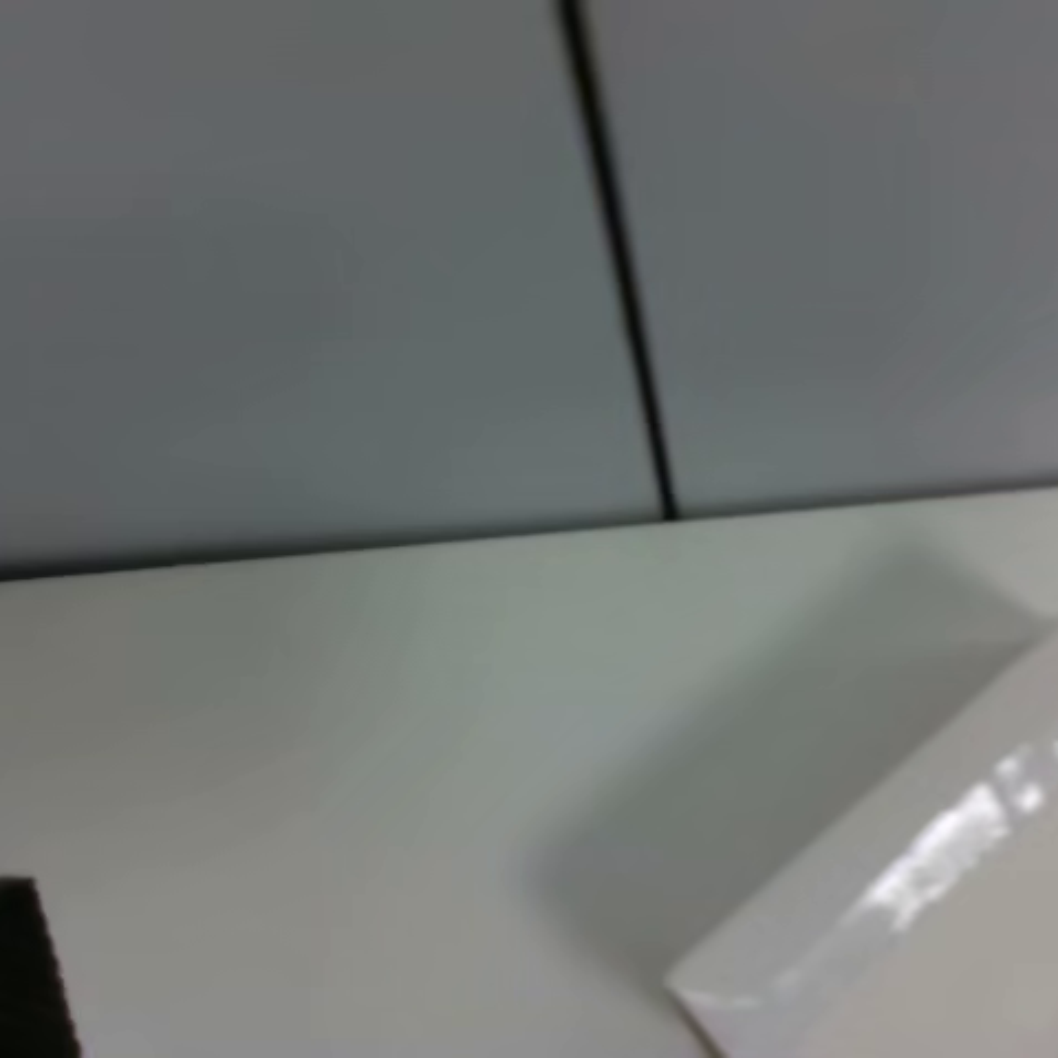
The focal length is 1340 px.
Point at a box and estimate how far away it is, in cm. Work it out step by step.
Pixel: (966, 818)
Opposite edges: (902, 766), (987, 859)
Span in pixels = sqrt((987 - 902)^2 + (859 - 766)^2) = 126 px
True span: about 2.7 cm
Depth = focal length * true span / span in pixels = 1340 * 2.7 / 126 = 28.7 cm
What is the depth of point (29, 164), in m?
0.28
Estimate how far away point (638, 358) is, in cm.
33.5
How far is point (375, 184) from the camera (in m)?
0.28
